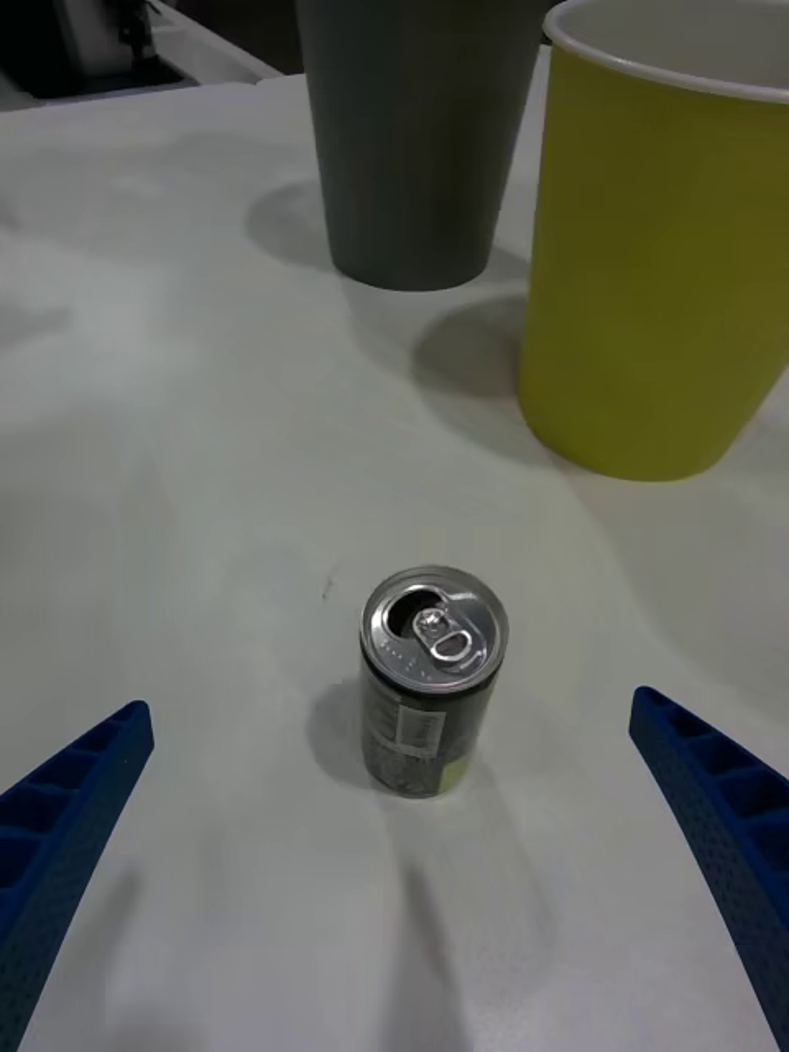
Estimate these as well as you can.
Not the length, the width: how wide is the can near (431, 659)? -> 1.9 in
